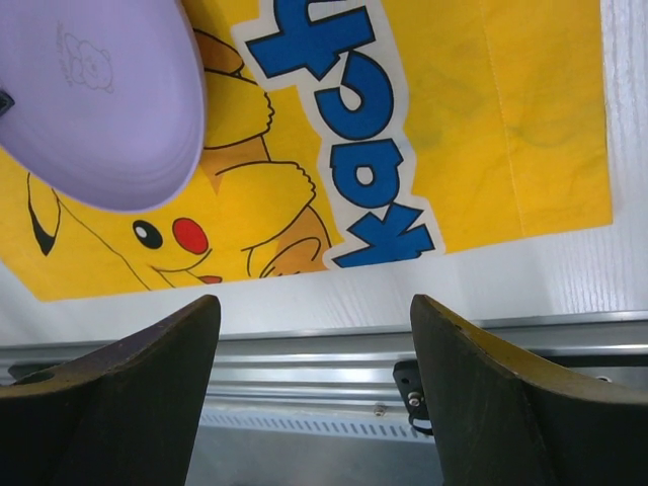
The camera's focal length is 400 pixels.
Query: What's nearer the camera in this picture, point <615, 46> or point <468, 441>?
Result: point <468, 441>
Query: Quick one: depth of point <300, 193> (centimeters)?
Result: approx. 26.5 centimetres
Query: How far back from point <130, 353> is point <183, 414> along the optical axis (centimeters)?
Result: approx. 2.1 centimetres
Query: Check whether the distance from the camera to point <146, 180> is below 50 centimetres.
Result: yes
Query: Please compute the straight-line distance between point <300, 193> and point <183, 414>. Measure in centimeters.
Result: approx. 17.7 centimetres
